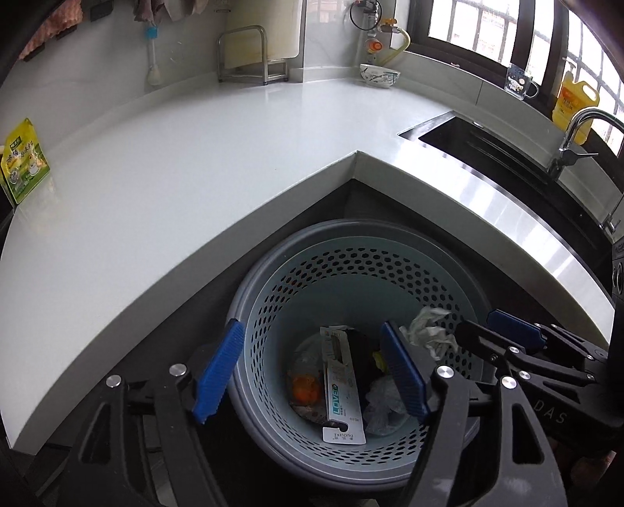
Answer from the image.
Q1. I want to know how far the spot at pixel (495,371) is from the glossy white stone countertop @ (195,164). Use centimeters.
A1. 35 centimeters

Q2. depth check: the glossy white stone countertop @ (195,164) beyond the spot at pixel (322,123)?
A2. No

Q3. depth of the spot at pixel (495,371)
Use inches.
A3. 6 inches

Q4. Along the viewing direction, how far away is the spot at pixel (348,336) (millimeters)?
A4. 411 millimeters

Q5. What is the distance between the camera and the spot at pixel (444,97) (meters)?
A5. 0.51 meters

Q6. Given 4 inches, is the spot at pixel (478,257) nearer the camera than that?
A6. No

